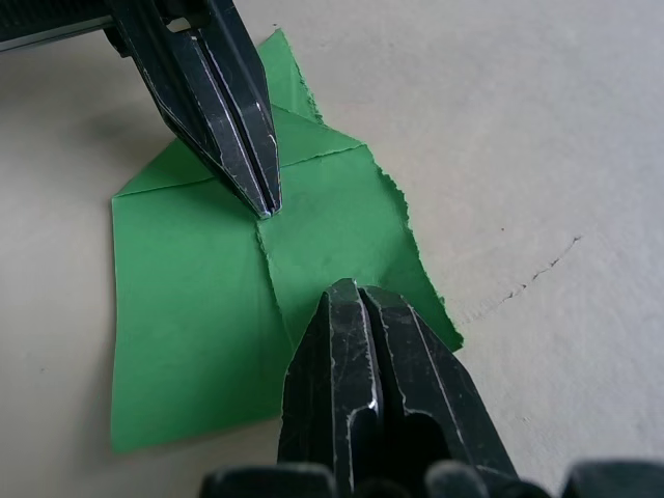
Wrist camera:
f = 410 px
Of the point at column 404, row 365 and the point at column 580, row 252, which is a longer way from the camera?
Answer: The point at column 580, row 252.
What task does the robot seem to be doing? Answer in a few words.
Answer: Handling torn, folded green paper
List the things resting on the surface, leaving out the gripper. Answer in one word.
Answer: Paper
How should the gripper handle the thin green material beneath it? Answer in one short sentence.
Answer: Pinch it gently by an edge so it doesn't tear further.
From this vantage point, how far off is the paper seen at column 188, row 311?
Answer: 10.5 centimeters.
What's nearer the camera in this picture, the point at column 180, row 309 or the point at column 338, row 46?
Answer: The point at column 180, row 309 sits closer.
